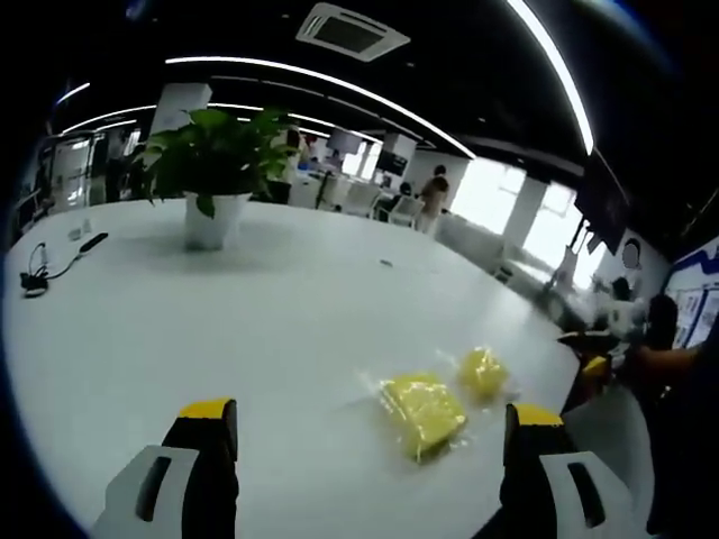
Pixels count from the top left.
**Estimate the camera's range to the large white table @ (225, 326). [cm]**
27.6

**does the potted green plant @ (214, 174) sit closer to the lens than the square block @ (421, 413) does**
no

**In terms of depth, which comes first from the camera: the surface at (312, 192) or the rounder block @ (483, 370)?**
rounder block @ (483, 370)

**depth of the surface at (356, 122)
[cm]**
551.7

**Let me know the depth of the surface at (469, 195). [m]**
4.962

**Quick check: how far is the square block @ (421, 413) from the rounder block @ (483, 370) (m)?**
0.150

